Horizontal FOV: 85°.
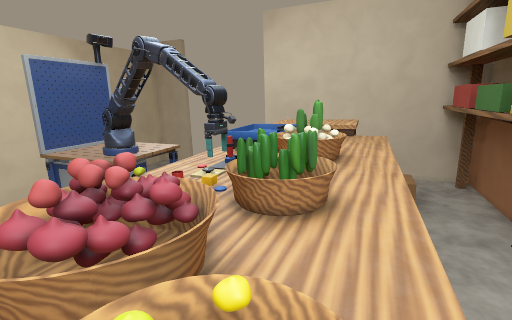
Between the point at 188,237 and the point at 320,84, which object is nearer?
the point at 188,237

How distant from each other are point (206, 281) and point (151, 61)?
113.7cm

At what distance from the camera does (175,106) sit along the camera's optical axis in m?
5.188

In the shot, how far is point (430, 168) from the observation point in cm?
370.7

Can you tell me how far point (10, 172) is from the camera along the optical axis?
3161mm

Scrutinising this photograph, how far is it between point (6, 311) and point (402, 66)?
414.6 cm

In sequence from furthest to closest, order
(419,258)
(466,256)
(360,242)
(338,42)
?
(338,42) > (466,256) > (360,242) > (419,258)

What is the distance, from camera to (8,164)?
10.298ft

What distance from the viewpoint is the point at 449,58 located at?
3.381 m

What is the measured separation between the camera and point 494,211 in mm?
2716

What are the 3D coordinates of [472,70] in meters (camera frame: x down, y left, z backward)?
(-1.001, -2.421, -3.102)

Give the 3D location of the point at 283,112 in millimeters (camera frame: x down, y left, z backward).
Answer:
(-733, -424, -4281)

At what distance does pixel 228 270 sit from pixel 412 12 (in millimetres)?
4013

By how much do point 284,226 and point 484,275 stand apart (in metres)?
1.769

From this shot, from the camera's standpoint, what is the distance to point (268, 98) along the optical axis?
4322mm

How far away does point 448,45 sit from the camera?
11.016ft

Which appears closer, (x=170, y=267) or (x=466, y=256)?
(x=170, y=267)

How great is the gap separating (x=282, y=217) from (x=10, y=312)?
0.642 meters

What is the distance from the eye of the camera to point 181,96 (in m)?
5.093

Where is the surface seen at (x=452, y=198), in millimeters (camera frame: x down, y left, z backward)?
(428, -2183, -3081)

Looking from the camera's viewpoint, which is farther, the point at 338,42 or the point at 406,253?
the point at 338,42

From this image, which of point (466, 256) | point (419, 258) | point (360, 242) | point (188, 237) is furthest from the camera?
point (466, 256)

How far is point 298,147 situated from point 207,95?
16.78 inches
